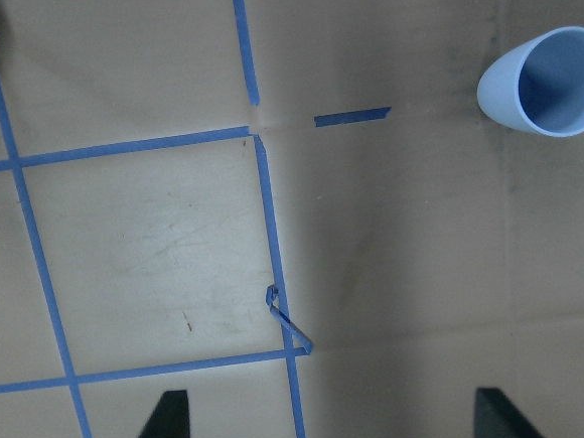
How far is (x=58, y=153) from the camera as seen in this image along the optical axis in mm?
457

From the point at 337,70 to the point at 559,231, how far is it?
0.911ft

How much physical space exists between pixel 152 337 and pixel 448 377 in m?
0.324

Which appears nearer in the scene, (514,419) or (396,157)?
(514,419)

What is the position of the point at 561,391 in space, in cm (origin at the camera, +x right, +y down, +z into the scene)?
(30.0, 19.2, 51.1)

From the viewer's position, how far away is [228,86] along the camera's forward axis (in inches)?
17.44

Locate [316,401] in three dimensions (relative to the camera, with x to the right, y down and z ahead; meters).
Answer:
(0.027, 0.202, 0.514)

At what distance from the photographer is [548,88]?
415mm

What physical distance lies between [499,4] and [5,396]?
25.48 inches

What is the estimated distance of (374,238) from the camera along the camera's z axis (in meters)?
0.474

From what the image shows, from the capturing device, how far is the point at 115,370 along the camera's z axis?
0.507m

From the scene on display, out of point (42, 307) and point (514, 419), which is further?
point (42, 307)

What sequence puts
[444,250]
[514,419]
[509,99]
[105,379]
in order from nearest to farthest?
[514,419] → [509,99] → [444,250] → [105,379]

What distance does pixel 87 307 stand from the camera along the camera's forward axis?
1.611ft

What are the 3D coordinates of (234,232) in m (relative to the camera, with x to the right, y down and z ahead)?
(-0.059, 0.013, 0.473)

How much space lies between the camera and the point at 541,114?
41.6cm

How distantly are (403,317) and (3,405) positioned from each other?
450 millimetres

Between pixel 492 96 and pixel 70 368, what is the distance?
1.644 feet

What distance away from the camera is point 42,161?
0.459 m

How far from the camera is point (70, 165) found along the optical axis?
1.508 feet

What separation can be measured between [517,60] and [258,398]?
413 millimetres

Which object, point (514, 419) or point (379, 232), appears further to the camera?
point (379, 232)

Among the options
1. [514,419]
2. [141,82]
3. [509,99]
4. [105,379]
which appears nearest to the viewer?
[514,419]
